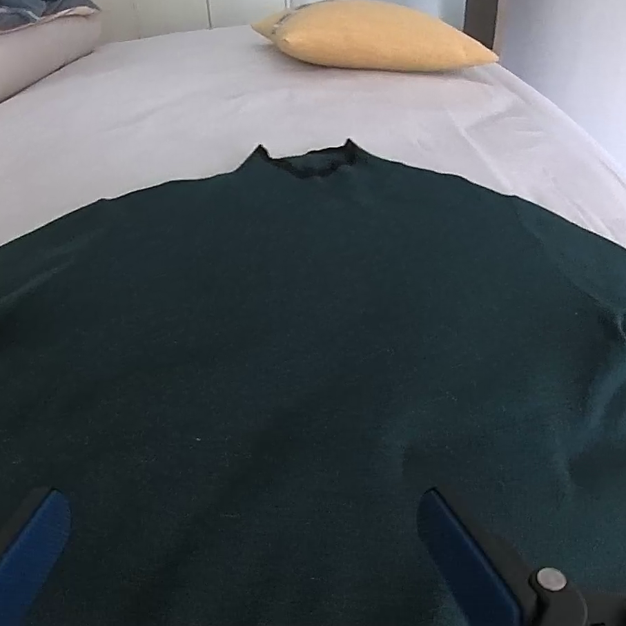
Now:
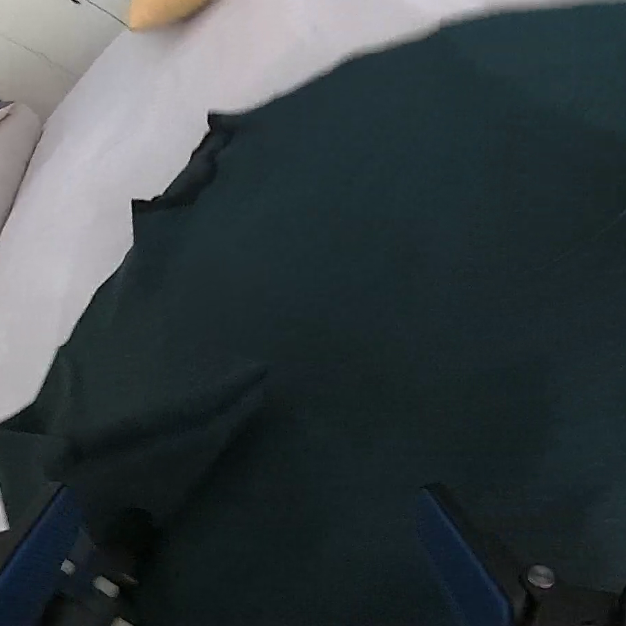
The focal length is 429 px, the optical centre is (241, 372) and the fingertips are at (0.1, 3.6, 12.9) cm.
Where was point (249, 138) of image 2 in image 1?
[368, 173]
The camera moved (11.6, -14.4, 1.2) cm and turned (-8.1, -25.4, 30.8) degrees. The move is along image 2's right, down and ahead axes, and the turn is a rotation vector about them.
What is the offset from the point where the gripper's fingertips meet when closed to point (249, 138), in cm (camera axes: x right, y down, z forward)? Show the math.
In image 1: (368, 173)
Lens distortion: too large to triangulate
Depth by eye ~ 24.1 cm
Right of the camera ~ 0.5 cm
Down from the camera ~ -14.7 cm
Offset = (right, down, depth) - fingertips = (0.5, -14.7, 24.1) - (0.1, 3.6, 12.9) = (0.4, -18.3, 11.2) cm
Would closing now pinch that exact spot? no
